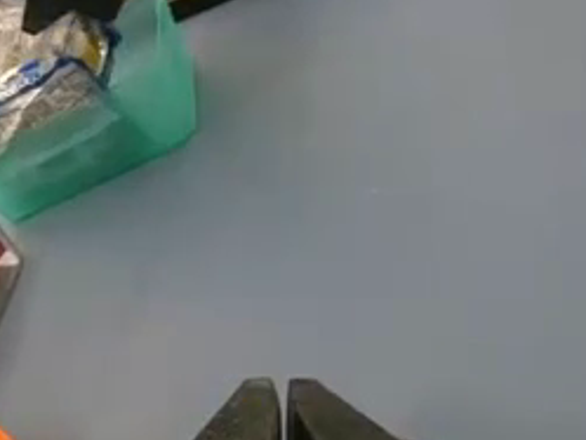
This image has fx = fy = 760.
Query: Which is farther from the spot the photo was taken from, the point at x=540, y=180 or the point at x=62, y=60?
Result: The point at x=62, y=60
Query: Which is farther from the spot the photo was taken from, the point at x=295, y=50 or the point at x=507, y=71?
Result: The point at x=295, y=50
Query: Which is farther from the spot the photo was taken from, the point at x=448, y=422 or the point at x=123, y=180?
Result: The point at x=123, y=180
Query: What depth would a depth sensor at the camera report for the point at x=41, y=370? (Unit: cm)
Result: 43.7 cm
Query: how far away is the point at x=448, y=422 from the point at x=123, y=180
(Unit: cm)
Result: 31.1 cm
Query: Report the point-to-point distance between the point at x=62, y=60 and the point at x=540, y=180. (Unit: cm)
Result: 29.9 cm
